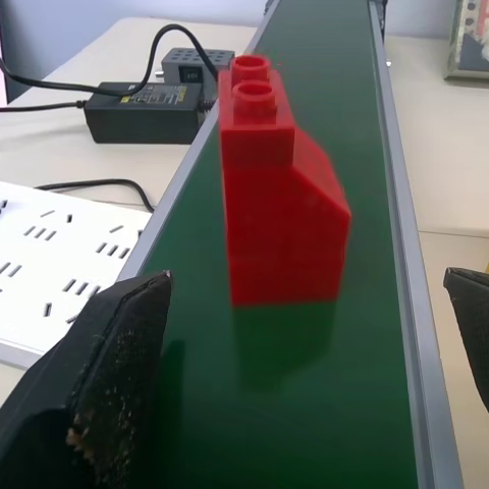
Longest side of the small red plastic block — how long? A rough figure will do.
64 millimetres
